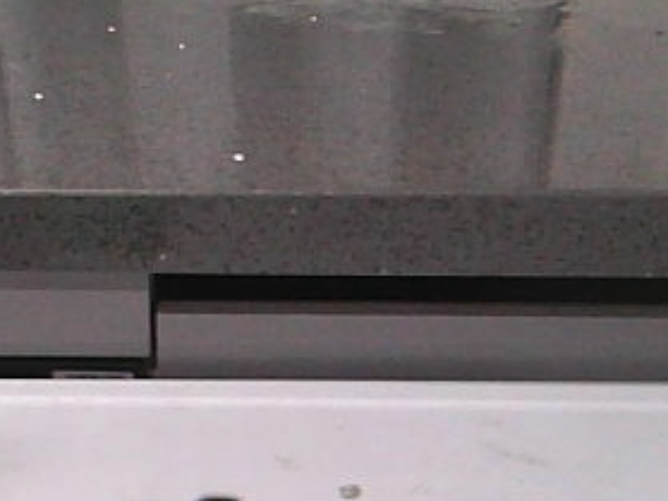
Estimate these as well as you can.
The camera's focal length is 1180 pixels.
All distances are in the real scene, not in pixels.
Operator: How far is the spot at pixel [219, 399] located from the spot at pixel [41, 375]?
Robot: 90 millimetres or so.
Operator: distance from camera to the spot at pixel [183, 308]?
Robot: Maybe 550 millimetres.
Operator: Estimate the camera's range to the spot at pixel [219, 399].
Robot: It's 540 millimetres away.
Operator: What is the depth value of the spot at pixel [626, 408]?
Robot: That's 552 millimetres.
